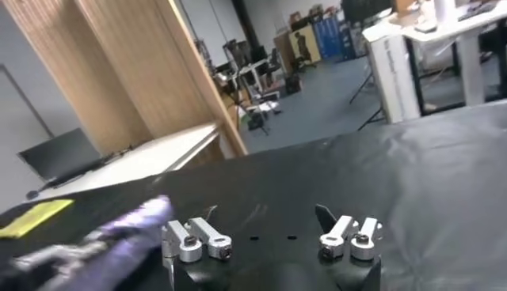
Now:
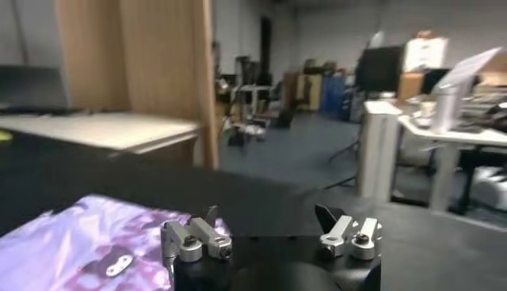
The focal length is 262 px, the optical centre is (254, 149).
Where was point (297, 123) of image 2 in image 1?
[306, 81]
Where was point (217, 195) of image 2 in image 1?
[249, 176]
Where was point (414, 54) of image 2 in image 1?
out of view
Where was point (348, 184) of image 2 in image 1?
[377, 118]
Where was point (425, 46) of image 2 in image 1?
out of view
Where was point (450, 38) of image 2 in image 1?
out of view
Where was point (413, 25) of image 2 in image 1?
out of view
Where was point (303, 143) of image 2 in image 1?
[318, 98]
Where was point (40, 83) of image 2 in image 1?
[73, 146]
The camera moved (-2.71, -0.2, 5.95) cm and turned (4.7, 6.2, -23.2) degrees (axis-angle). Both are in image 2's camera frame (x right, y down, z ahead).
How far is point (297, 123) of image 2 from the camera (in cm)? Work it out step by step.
Match in image 1: (306, 81)
Lens distortion: small
With the camera's turn undone = (306, 81) rotated by (-4.7, -6.2, 23.2) degrees = (295, 123)
Shift in x = 295 - 297 = -2 px, too small to triangulate
Depth ~ 420.8 cm
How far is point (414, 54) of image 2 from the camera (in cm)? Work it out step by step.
Match in image 1: out of view, so can't triangulate
Depth ~ 316.6 cm
